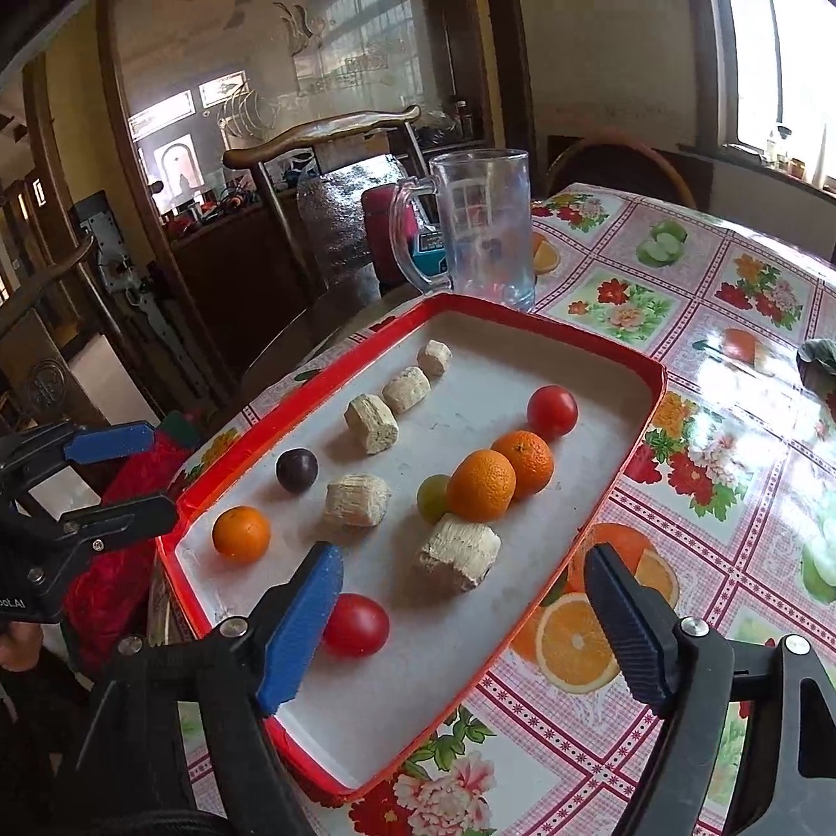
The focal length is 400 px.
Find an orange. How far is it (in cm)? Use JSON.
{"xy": [523, 448], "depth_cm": 20.2}
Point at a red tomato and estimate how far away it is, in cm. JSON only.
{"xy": [359, 625], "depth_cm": 15.5}
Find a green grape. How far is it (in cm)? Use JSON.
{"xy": [431, 498], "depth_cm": 20.4}
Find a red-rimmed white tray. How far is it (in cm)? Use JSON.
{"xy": [355, 718], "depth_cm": 14.6}
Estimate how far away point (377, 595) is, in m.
0.189
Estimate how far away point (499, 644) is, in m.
0.165
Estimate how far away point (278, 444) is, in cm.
26.2
